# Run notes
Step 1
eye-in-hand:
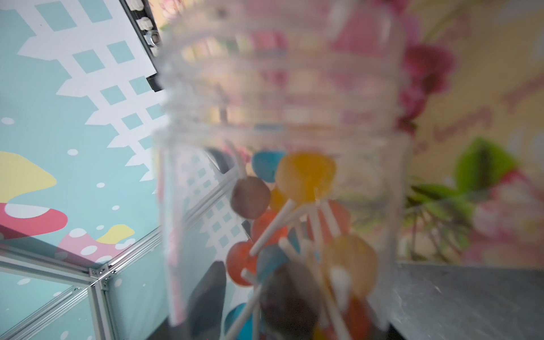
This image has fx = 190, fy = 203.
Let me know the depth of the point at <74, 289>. 53.7 cm.
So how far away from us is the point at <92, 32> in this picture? 30.9 cm.
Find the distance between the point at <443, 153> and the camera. 5.3 cm.
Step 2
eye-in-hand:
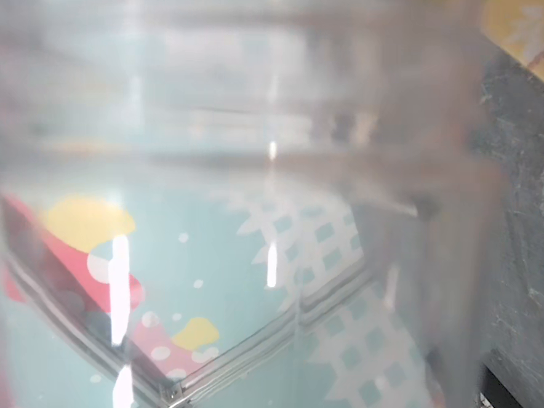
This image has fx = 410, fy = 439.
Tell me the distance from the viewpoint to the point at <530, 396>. 36.1 cm.
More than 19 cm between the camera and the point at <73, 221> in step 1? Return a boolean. True
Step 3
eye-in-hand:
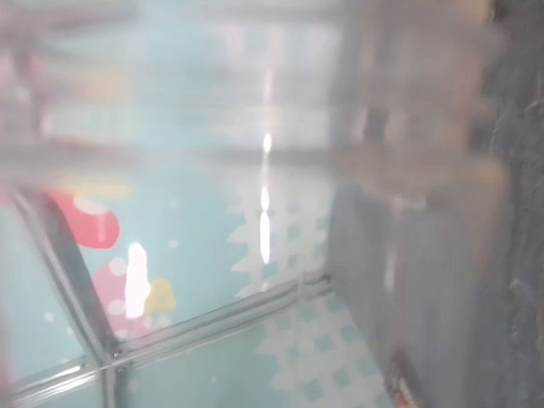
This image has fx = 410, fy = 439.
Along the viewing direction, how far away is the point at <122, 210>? 12.9 cm.
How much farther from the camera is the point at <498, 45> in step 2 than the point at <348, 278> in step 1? 11.5 cm.
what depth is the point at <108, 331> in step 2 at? 11.2 cm.
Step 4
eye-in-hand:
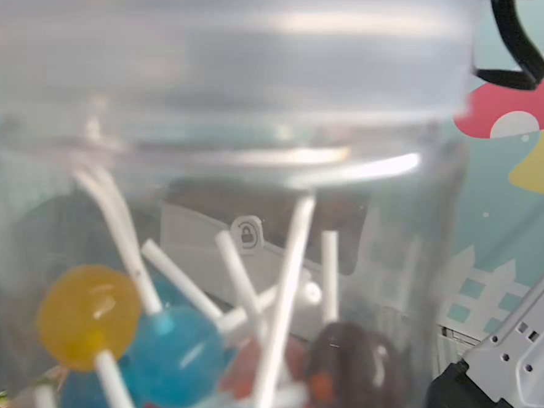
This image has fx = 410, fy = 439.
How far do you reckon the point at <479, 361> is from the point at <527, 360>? 3.9 cm.
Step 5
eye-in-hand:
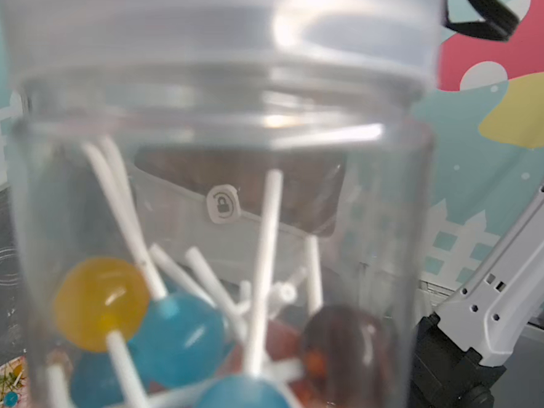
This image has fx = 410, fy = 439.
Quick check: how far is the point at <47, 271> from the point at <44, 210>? 0.9 cm.
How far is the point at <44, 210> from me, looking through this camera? 5.7 cm.
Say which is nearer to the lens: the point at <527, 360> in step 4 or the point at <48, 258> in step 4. The point at <48, 258> in step 4.
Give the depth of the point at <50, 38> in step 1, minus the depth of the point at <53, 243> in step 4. 22.3 cm.
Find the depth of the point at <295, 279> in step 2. 14.5 cm.
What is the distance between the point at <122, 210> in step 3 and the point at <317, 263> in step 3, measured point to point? 8.3 cm.
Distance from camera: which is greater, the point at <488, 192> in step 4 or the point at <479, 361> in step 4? The point at <488, 192> in step 4.
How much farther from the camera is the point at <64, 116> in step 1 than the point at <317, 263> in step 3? 16.9 cm.
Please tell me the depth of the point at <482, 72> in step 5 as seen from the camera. 65.8 cm.
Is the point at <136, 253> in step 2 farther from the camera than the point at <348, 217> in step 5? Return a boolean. True
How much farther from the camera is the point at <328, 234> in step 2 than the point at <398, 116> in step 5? 8.8 cm.
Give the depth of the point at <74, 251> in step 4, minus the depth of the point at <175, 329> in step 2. -5.9 cm.
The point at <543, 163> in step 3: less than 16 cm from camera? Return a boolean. False
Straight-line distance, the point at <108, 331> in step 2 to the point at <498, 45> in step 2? 17.6 cm.
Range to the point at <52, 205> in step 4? 6.4 cm.
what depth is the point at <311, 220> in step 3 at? 16.4 cm.
